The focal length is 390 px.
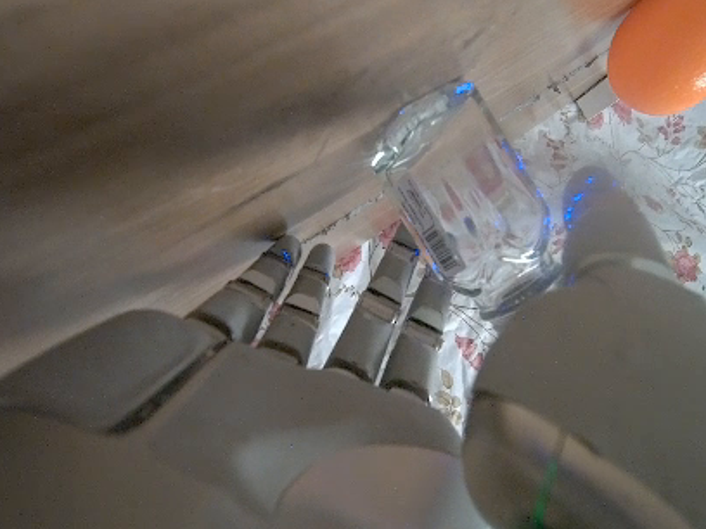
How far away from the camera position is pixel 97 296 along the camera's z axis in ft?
0.38

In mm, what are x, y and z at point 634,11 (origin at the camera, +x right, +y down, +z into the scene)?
(178, -148, 237)

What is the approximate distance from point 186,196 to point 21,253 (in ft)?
0.10

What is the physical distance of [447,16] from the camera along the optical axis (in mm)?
95

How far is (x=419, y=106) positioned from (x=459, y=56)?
18 mm

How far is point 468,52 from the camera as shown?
0.412ft

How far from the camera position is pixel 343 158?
14.1cm

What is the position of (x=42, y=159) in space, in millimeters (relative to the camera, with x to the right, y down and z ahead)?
(-43, -13, 58)

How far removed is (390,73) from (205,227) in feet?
0.22

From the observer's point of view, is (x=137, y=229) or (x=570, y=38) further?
(x=570, y=38)

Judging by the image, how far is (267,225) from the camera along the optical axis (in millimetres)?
157

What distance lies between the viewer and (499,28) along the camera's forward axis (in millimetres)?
124

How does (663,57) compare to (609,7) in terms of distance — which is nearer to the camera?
(609,7)

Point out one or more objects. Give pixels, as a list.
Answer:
- clear glass salt shaker (468, 197)

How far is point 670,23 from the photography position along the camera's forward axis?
0.721 feet

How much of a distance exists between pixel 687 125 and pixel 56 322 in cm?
104.5

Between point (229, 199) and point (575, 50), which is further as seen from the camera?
point (575, 50)

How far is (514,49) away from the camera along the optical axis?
0.517ft
